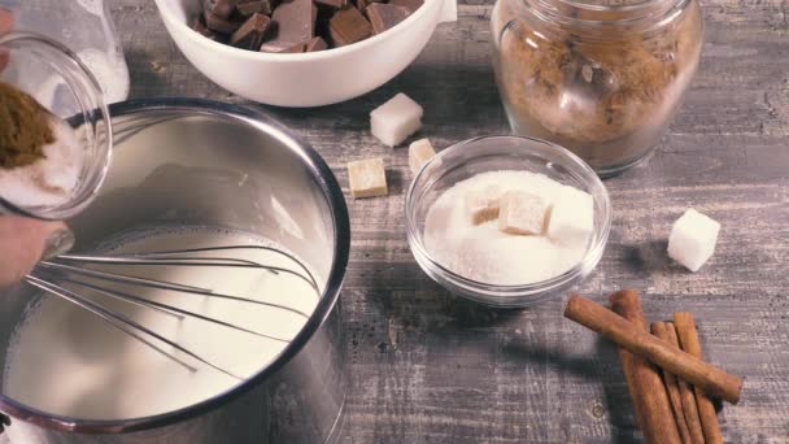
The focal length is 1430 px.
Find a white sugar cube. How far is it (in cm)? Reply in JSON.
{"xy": [693, 239], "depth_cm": 61.0}
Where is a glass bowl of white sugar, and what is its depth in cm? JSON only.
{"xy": [506, 220], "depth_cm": 60.2}
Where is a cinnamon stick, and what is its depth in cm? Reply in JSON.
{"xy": [654, 349], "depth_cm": 57.3}
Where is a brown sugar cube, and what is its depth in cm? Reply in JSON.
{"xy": [522, 213], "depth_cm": 60.3}
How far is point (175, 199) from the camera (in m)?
0.630
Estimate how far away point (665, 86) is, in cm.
62.2
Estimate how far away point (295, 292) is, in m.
0.590
